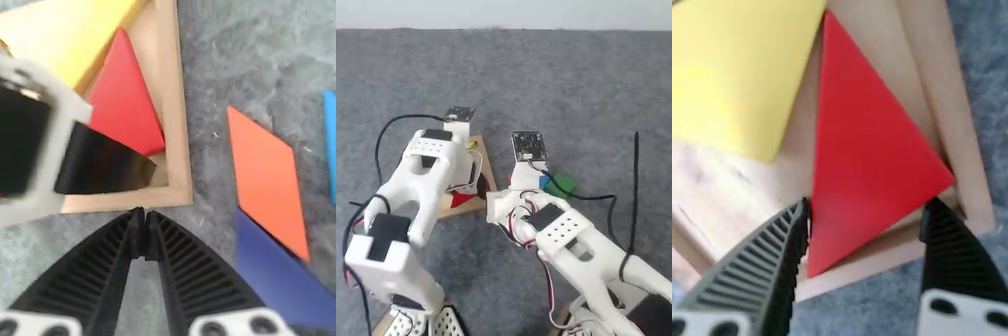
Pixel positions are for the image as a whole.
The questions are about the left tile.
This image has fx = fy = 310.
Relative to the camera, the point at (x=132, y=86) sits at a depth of 0.162 metres.
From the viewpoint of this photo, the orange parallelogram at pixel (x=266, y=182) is 0.139 metres away.
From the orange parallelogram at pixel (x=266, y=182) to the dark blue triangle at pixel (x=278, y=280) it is 0.042 metres.
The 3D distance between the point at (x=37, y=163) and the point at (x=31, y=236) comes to 0.108 metres.
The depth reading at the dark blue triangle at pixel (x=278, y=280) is 0.135 metres.
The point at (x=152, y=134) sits 0.158 metres from the camera.
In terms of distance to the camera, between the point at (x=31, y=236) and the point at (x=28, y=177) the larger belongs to the point at (x=31, y=236).
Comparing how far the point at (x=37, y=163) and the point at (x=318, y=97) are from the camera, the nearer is the point at (x=37, y=163).
